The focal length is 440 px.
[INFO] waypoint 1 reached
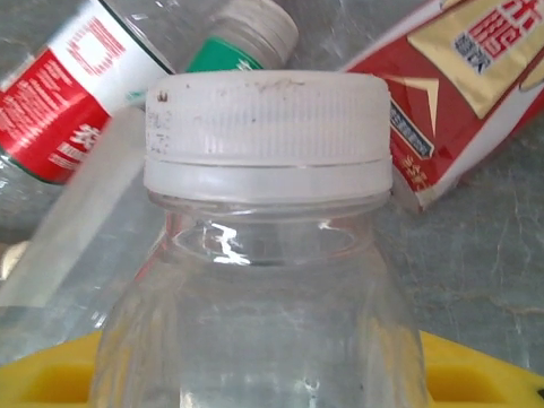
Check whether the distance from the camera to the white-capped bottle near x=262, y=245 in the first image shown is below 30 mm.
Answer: No
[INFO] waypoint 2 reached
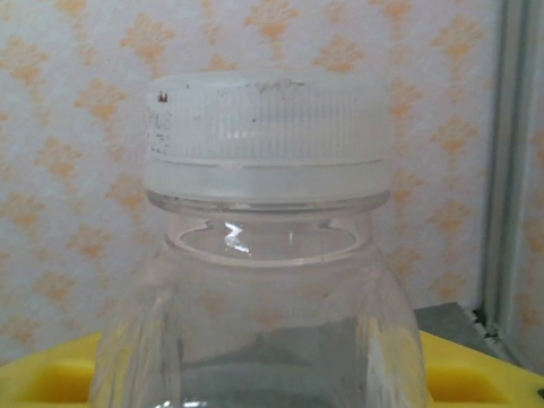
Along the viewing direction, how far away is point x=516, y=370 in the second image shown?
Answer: 72 mm
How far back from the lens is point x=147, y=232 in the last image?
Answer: 598 mm
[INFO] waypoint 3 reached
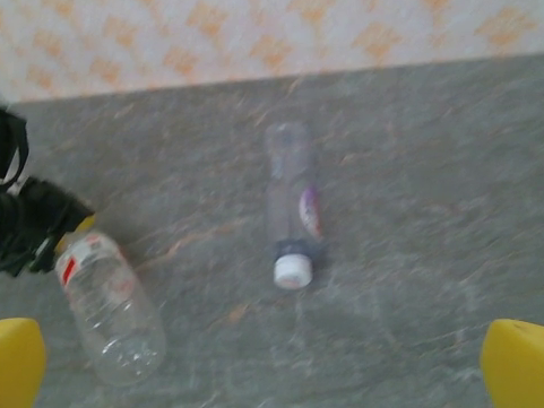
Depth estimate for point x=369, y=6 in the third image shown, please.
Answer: 507 mm
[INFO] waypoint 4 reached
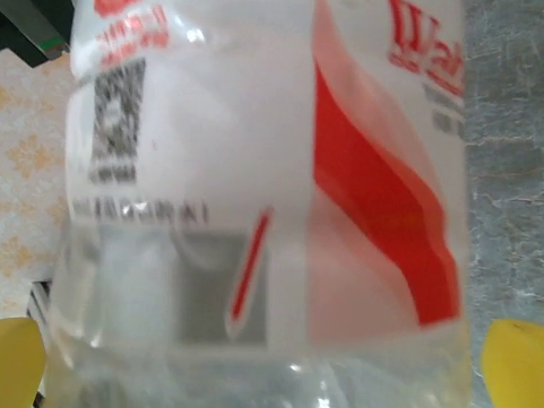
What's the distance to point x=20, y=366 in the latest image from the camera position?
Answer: 88 mm
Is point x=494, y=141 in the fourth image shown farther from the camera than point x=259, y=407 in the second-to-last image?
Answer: No
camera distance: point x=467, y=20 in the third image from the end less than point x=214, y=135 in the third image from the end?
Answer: No
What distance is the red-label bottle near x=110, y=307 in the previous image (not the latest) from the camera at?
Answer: 434 mm
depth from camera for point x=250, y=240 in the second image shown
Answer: 77 mm
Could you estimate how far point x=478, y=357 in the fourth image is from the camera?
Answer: 157 mm
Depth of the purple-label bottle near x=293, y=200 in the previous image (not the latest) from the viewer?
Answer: 422 mm
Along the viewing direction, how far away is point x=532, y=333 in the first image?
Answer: 196 mm
